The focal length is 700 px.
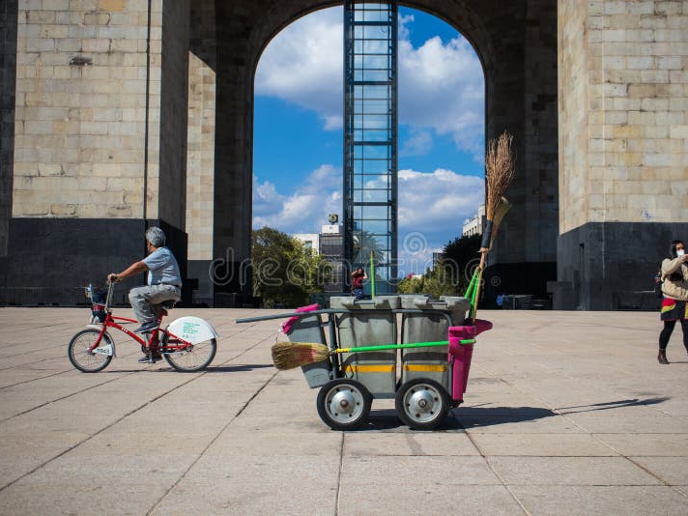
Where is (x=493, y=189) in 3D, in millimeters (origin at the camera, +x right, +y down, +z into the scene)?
(1268, -578, 5938)

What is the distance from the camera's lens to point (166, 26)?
22276 mm

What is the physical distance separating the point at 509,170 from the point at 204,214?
3173 cm

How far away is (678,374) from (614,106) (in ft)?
48.2

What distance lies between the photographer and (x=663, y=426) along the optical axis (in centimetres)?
514

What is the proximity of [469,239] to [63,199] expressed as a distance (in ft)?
133

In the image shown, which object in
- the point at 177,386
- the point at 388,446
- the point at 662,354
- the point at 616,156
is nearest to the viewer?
the point at 388,446

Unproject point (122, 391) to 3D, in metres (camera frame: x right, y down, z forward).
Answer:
(-2.12, 1.28, 6.75)

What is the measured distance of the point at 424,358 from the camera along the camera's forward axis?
5.35 m

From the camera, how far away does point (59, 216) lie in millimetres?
21478

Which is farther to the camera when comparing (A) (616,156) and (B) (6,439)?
(A) (616,156)

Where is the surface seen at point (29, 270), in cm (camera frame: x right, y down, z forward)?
(-955, 37, 2146)

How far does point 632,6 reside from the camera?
21.0 meters

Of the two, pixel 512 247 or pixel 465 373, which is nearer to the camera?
pixel 465 373

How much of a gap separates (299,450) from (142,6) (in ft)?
66.7

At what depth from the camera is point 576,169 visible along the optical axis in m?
22.3

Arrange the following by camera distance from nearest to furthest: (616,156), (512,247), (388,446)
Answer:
(388,446)
(616,156)
(512,247)

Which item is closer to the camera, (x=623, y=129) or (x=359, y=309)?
(x=359, y=309)

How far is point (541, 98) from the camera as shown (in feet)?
117

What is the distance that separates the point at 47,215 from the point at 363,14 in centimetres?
2435

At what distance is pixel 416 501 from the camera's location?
338cm

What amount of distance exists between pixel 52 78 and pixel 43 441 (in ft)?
64.1

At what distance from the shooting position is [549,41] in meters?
36.1
